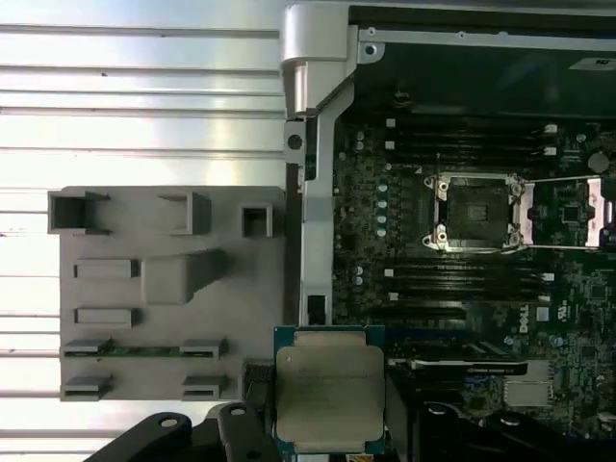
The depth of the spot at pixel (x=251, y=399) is 11.8 centimeters.
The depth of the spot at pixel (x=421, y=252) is 36.1 centimeters.
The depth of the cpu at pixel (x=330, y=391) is 14.6 centimeters.
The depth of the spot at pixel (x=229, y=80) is 37.2 centimeters.
